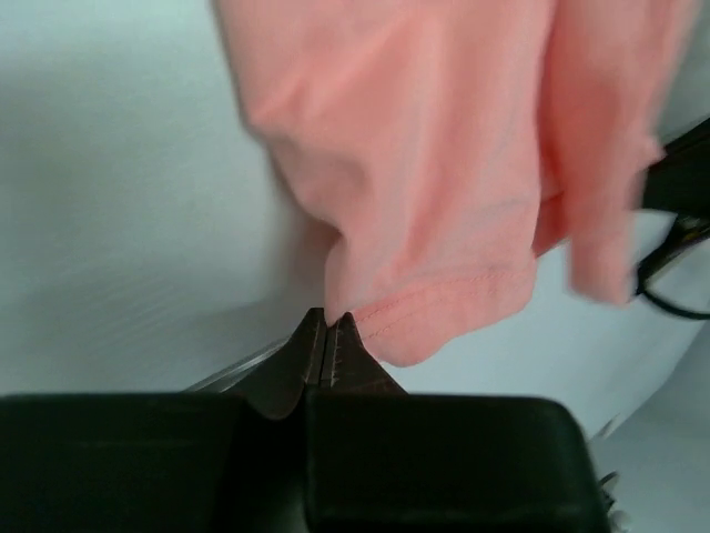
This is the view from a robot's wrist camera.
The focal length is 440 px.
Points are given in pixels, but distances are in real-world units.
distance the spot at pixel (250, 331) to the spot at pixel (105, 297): 5 centimetres
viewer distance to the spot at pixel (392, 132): 13 centimetres
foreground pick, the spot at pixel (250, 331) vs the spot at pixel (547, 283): The spot at pixel (250, 331)
